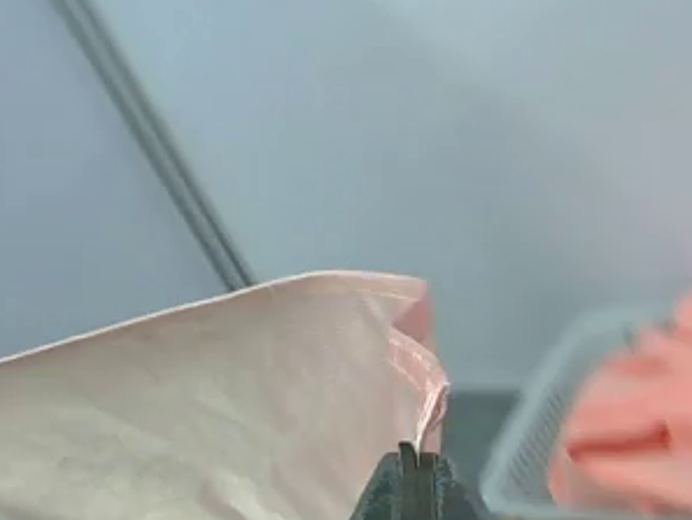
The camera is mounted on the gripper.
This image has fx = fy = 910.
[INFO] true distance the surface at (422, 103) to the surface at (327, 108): 0.115 metres.
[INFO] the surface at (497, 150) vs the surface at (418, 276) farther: The surface at (418, 276).
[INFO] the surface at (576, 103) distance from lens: 0.782 metres.
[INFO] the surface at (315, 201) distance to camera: 1.037 metres.
